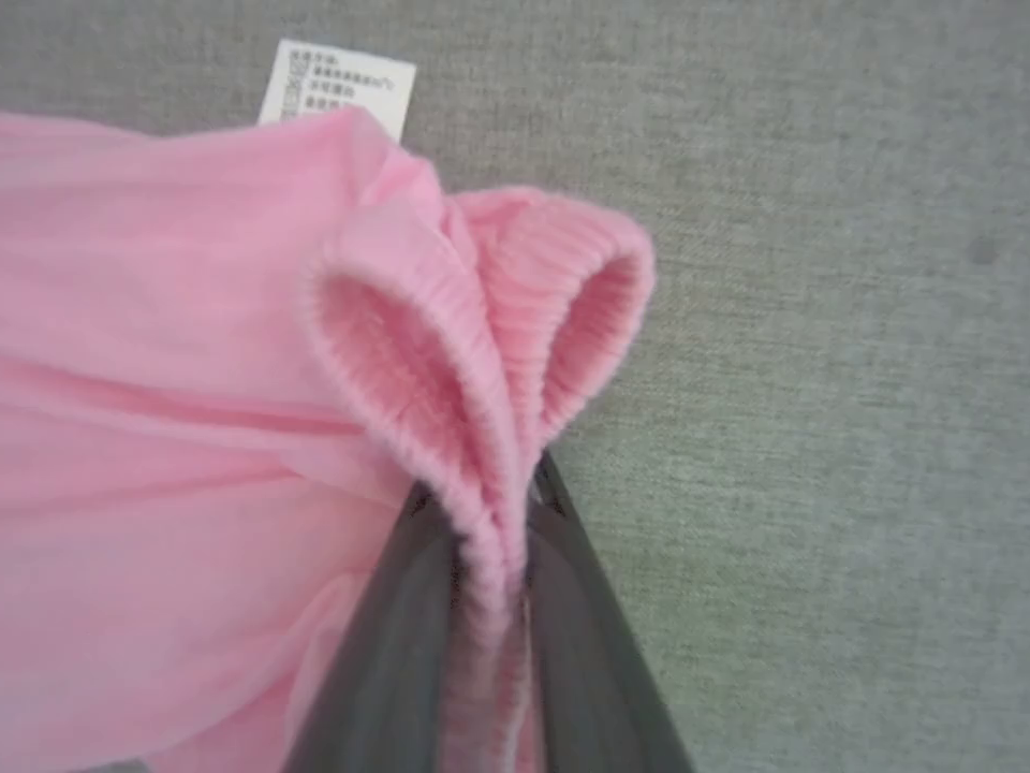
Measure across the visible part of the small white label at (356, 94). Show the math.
True size: about 2.6 cm
Edge pixels: (270, 81), (407, 103)
Size in the image = sqrt((407 - 270)^2 + (103 - 81)^2) = 139 px
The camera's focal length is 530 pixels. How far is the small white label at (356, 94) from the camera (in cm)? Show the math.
Depth = focal length * true size / size in the image = 530 * 2.6 / 139 = 9.9 cm
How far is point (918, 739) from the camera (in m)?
0.103
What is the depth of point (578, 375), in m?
0.084
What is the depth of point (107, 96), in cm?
9.8
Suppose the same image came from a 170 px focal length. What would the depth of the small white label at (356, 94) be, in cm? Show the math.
Depth = focal length * true size / size in the image = 170 * 2.6 / 139 = 3.2 cm
